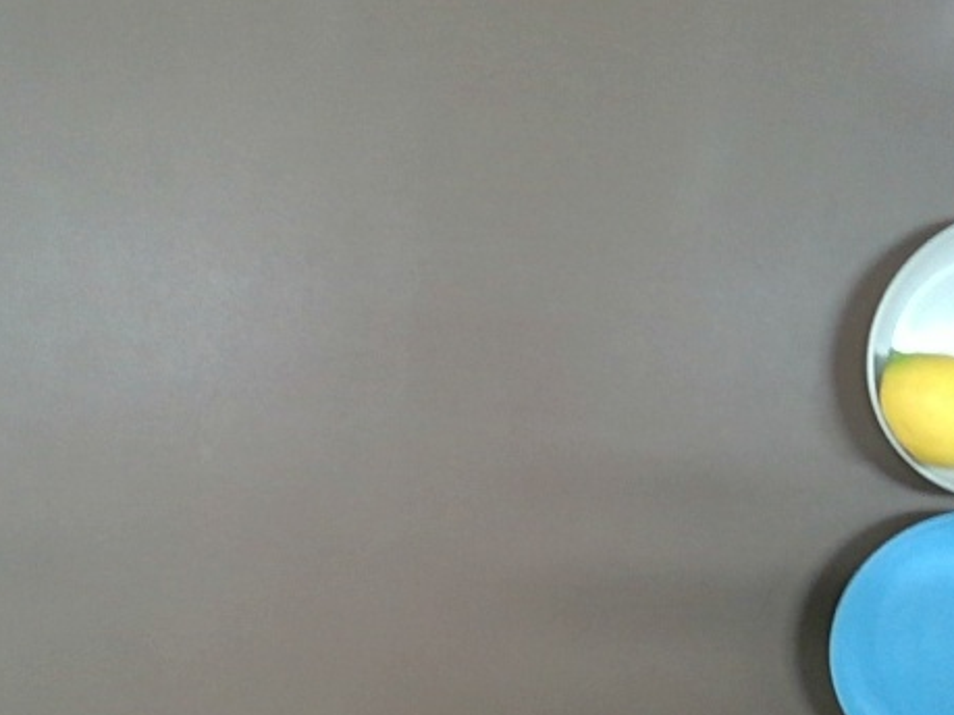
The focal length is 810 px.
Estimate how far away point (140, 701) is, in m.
0.624
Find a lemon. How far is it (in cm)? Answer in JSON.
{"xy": [942, 410], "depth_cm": 51.9}
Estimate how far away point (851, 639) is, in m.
0.579
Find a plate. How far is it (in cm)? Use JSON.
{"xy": [942, 620], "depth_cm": 57.9}
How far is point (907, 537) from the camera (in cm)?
56.8
